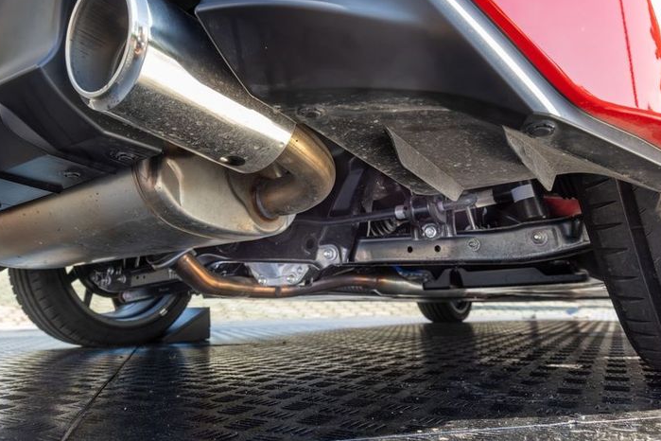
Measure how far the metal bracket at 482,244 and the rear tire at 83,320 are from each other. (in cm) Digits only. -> 98.5
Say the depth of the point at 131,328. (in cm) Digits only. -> 189.9
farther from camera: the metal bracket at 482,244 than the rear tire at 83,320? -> no
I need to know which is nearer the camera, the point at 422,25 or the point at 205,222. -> point at 422,25
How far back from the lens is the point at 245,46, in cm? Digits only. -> 72.9
